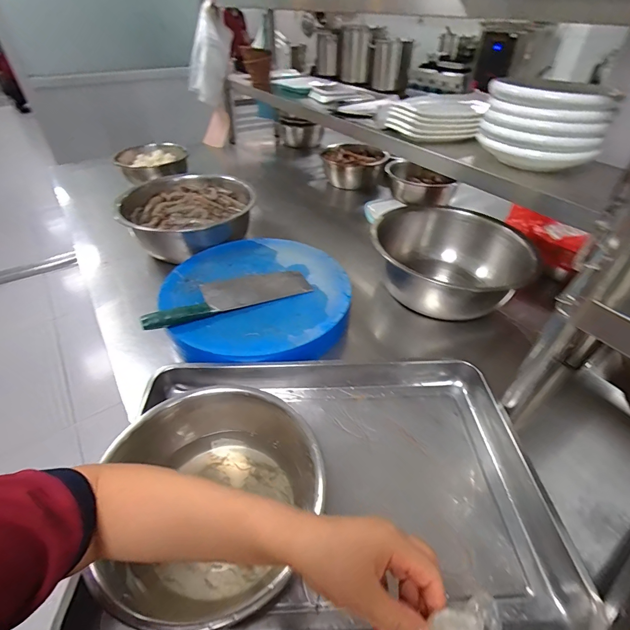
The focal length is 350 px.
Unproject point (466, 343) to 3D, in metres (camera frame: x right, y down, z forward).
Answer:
(0.399, 0.075, 0.930)

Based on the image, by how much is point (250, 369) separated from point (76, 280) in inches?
81.46

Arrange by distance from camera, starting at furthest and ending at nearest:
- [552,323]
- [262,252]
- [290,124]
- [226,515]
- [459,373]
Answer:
[290,124], [262,252], [459,373], [552,323], [226,515]

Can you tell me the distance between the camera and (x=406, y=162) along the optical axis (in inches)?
53.09

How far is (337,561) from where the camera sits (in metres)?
0.253

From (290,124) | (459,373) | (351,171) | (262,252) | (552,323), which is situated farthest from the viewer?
(290,124)

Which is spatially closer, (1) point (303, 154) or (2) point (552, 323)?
(2) point (552, 323)

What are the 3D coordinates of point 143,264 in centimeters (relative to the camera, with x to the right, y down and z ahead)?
(-49.3, -14.4, 101.6)

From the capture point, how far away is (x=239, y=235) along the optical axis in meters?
1.003

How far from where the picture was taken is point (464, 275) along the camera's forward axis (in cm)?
93.8

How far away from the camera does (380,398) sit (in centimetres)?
65.1

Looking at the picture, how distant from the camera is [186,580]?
439 mm

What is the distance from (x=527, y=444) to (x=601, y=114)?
72.6 cm

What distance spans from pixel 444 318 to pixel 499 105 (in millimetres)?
487

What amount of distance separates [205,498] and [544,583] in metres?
0.440

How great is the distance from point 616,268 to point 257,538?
459 millimetres

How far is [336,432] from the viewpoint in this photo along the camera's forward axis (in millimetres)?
613

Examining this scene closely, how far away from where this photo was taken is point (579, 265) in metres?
0.412

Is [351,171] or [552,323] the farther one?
[351,171]

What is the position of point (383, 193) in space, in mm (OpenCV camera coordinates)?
(281, -497, 1442)

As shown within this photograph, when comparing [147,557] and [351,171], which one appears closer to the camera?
[147,557]

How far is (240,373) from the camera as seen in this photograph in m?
0.648

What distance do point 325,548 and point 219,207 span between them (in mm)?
1010
